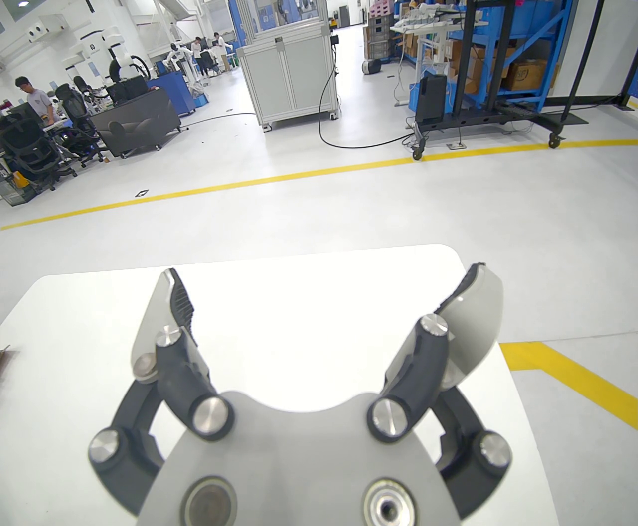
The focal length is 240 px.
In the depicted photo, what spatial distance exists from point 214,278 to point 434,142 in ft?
7.080

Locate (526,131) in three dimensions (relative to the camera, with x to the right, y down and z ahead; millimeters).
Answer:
(1785, -997, 1792)

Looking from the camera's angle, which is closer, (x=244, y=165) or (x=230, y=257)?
(x=230, y=257)

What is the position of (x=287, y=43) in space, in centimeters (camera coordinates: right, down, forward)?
(-20.0, -197.8, 215.5)

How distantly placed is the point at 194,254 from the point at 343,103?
2923 mm

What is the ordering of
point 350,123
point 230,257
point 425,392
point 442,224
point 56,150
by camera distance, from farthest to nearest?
point 56,150, point 350,123, point 230,257, point 442,224, point 425,392

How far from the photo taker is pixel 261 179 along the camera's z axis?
207.1cm

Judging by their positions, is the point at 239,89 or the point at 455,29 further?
the point at 239,89

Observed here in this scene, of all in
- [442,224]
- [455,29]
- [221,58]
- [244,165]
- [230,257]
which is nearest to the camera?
[442,224]

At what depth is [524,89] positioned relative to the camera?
1900mm

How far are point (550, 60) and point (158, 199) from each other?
12.053ft

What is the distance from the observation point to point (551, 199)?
4.037 ft

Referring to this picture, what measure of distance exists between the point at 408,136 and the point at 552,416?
7.103ft

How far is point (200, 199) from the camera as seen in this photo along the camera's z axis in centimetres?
203.6

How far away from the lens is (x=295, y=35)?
2115 mm

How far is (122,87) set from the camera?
264.8cm

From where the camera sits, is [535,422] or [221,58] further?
[221,58]

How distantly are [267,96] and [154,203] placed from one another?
158.2 cm

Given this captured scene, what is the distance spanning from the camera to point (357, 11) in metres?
5.070

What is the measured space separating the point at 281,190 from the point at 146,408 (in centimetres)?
190.0

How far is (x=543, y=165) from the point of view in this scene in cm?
144.7

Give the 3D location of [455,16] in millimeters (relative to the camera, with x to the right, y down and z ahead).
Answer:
(1096, -1755, 1585)

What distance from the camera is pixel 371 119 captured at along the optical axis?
2592 mm
